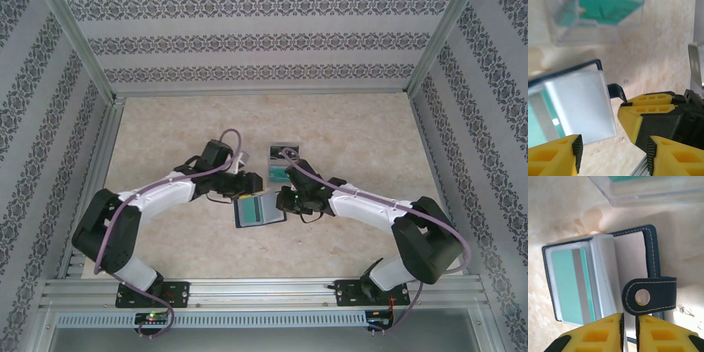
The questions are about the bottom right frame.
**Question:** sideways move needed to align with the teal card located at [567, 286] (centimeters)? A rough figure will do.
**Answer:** 7 cm to the left, more or less.

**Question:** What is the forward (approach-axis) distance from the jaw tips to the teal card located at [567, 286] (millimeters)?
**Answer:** 73 mm.

